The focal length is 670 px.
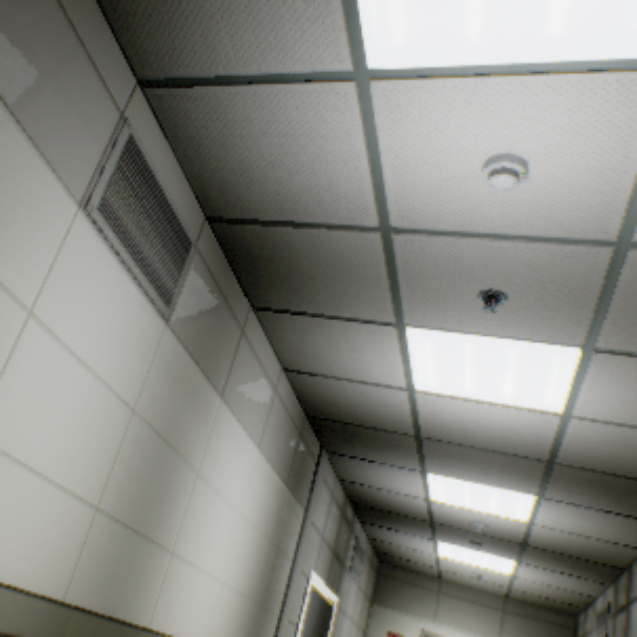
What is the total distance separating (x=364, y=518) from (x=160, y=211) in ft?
23.6

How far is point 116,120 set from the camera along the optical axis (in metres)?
2.79

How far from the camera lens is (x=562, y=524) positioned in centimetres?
729

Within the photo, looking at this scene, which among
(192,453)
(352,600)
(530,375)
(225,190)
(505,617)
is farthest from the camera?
(505,617)

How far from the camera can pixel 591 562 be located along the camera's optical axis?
27.2 feet

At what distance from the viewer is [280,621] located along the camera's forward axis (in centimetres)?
630

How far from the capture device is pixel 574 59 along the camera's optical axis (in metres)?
2.45

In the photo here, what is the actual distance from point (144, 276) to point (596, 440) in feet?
11.8

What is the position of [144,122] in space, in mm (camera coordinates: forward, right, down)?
(3005, -818, -905)

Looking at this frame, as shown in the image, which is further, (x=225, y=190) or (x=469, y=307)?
(x=469, y=307)

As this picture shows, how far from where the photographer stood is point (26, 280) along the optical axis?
2331 mm

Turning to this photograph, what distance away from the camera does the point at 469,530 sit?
8.53 meters

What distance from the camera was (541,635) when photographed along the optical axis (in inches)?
454

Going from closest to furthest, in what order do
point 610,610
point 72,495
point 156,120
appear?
point 72,495, point 156,120, point 610,610

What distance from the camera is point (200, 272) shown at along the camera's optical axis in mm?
3795

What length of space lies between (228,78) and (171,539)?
257cm

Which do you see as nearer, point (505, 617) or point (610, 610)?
point (610, 610)

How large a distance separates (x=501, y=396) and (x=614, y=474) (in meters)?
1.44

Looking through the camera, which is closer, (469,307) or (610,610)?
(469,307)

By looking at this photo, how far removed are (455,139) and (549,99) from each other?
377 millimetres

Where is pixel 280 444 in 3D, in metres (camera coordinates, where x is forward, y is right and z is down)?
(5.72, -0.36, 1.06)

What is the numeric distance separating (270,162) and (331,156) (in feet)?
1.00

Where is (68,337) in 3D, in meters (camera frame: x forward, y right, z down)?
(2.63, -1.04, 0.08)
